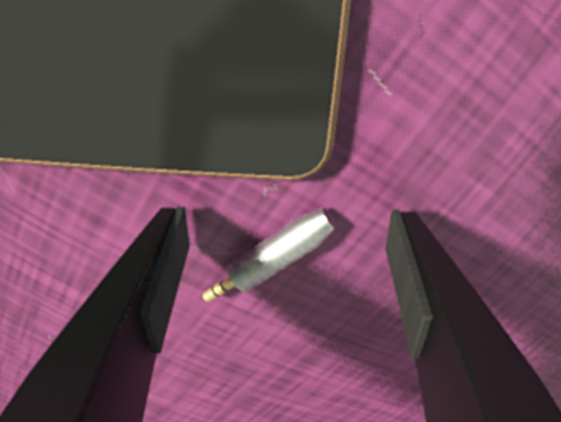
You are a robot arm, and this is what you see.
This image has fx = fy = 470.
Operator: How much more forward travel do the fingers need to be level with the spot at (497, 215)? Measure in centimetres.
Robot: 1.0 centimetres
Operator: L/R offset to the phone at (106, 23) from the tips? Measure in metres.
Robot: 0.041 metres left
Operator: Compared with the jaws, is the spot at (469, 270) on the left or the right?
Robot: Right
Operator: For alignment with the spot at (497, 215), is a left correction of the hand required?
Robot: No
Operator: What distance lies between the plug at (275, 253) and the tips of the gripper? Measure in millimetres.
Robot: 8 millimetres
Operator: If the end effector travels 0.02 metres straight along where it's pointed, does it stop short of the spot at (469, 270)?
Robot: No
